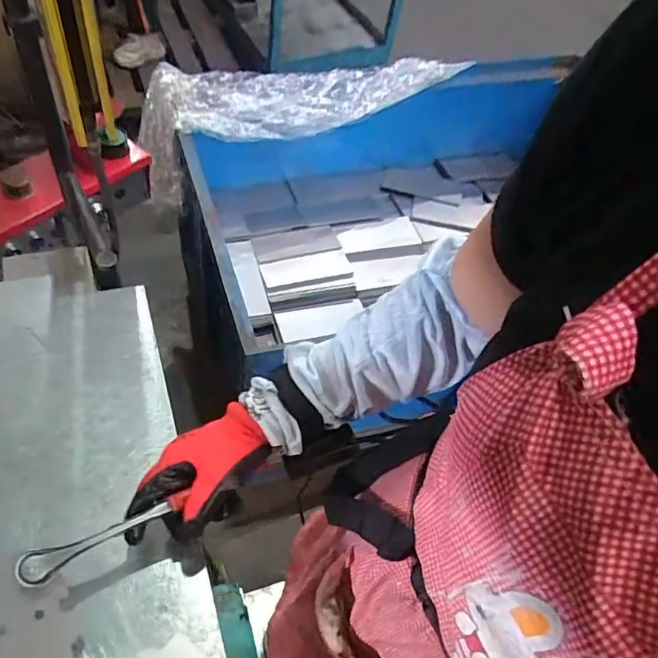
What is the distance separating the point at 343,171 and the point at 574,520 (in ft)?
6.262

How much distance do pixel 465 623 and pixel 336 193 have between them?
1741mm

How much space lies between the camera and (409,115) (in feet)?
6.171

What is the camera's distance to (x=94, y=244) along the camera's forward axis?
0.730 meters

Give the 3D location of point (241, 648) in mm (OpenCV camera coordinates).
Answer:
(-178, 650, 939)

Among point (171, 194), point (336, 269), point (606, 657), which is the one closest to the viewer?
point (606, 657)

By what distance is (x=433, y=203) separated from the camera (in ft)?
6.305

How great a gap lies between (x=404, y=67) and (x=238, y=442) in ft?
5.304

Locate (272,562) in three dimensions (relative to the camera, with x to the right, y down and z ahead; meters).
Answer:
(-0.152, 0.620, 1.274)

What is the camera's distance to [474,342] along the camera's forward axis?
425mm

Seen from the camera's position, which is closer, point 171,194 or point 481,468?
point 481,468

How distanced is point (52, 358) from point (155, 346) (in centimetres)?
11.5

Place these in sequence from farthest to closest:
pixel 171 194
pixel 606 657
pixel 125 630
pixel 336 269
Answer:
pixel 336 269, pixel 171 194, pixel 125 630, pixel 606 657

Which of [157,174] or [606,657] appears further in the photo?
[157,174]

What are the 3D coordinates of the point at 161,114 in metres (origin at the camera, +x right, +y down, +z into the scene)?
(-0.487, -0.588, 1.564)

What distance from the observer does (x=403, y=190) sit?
1972 mm

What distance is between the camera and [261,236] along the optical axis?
1.669 metres

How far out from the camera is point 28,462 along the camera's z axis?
47.5 centimetres

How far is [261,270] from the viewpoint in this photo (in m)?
1.563

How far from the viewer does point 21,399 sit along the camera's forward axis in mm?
513

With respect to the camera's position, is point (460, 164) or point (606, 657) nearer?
point (606, 657)

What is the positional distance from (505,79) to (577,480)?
1.972 metres

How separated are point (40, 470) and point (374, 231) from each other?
145.3 centimetres
